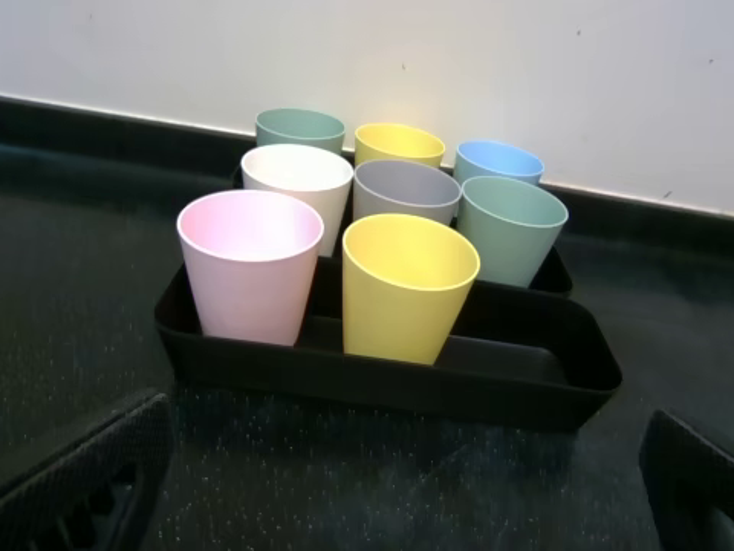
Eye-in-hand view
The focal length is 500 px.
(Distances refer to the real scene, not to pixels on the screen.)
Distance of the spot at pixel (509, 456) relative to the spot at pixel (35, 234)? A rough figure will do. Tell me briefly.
15 inches or so.

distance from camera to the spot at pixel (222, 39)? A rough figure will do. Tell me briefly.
19 inches.

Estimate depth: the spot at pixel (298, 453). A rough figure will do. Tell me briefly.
Looks like 10 inches.

